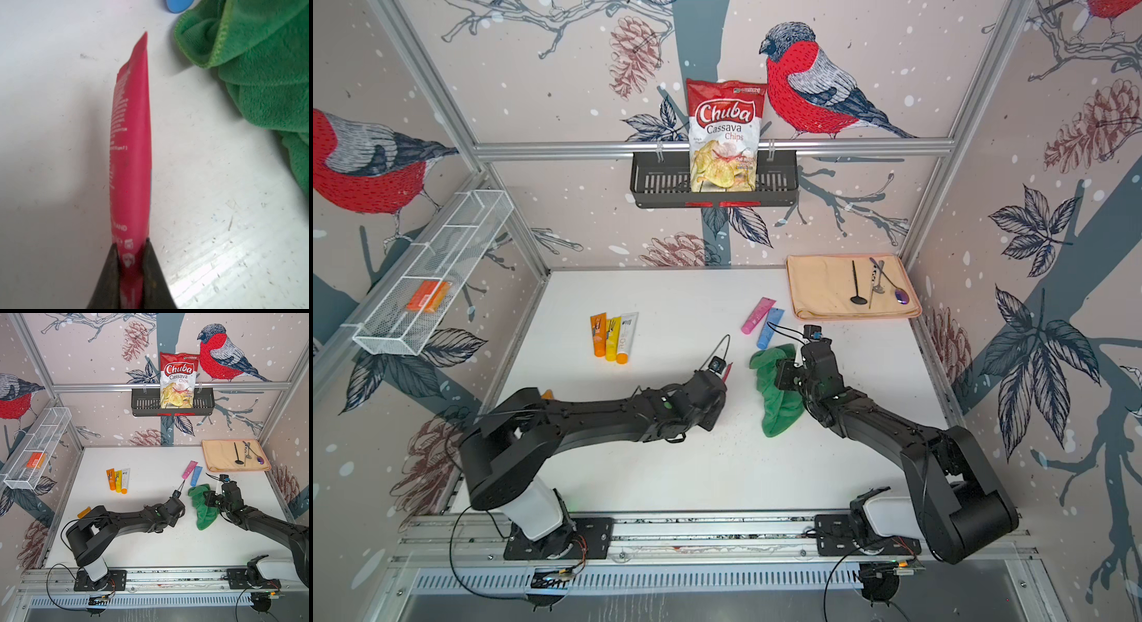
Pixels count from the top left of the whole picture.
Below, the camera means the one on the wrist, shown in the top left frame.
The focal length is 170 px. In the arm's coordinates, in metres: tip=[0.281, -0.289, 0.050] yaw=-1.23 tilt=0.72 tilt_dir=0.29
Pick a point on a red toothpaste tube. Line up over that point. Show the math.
Red toothpaste tube: pixel (131, 160)
Spot straight below the gripper: (128, 249)
Gap right in the image ≈ 0.000 m
Gap up in the image ≈ 0.041 m
Image right, in the arm's axes = (cos(yaw), sin(yaw)) = (cos(-1.23), sin(-1.23)) = (0.334, -0.942)
Image up, in the arm's axes = (-sin(yaw), cos(yaw)) = (0.942, 0.334)
Move = gap right × image right + gap up × image up = 0.000 × (0.334, -0.942) + 0.041 × (0.942, 0.334) = (0.039, 0.014) m
Goal = tip + move = (0.281, -0.289) + (0.039, 0.014) = (0.320, -0.275) m
Distance to move = √(0.039² + 0.014²) = 0.041 m
Lined up to begin with (within 0.02 m)? 0.041 ≥ 0.02, so no
